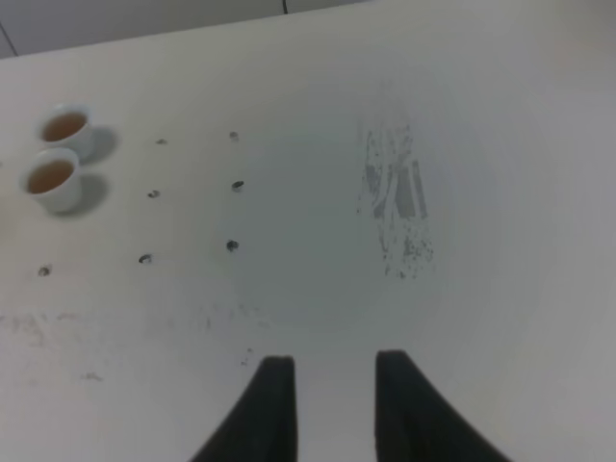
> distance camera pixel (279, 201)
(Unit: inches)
approx. 20 inches
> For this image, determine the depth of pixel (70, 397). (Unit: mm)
approx. 98 millimetres
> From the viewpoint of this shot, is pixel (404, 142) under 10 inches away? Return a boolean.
false
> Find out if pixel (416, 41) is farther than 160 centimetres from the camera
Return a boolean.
false
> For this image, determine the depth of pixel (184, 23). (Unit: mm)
approx. 773 millimetres
